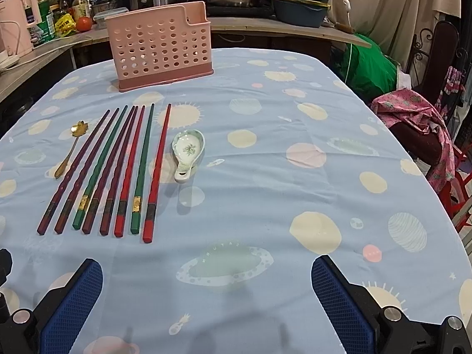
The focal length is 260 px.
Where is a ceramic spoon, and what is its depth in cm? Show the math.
Position in the image: (189, 142)
Edge pixels: (175, 157), (203, 154)
Apparent size = √((203 - 175)² + (157 - 154)²) = 28 px
True size ≈ 3.1 cm
Distance = focal length · true size / apparent size = 260 · 3.1 / 28 = 28.8 cm
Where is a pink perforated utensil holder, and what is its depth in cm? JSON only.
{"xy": [159, 45], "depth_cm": 39.6}
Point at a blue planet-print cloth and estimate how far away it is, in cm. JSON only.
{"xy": [207, 325], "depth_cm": 16.2}
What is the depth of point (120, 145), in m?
0.318
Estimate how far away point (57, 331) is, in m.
0.066
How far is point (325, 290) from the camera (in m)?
0.098
